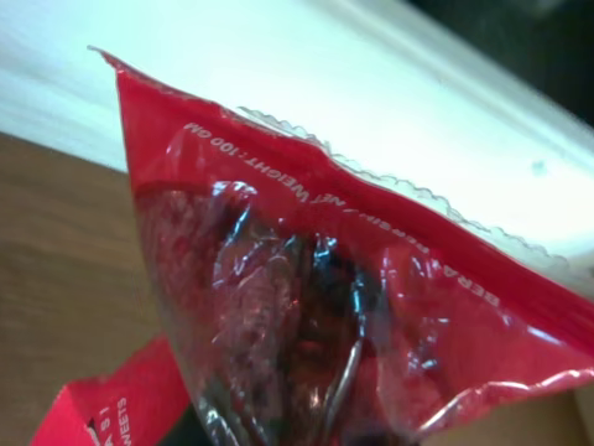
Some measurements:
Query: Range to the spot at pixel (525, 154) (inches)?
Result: about 21.9 in
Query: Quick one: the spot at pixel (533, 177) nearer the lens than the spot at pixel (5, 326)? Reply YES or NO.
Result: NO
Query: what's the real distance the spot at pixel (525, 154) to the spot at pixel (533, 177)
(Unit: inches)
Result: about 2.4 in
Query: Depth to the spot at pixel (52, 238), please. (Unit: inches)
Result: about 20.2 in
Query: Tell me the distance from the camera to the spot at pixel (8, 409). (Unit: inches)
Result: about 16.2 in
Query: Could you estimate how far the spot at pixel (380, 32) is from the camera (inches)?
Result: about 16.2 in
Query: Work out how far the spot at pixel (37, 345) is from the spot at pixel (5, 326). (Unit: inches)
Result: about 1.6 in
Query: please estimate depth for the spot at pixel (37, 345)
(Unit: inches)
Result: about 17.7 in
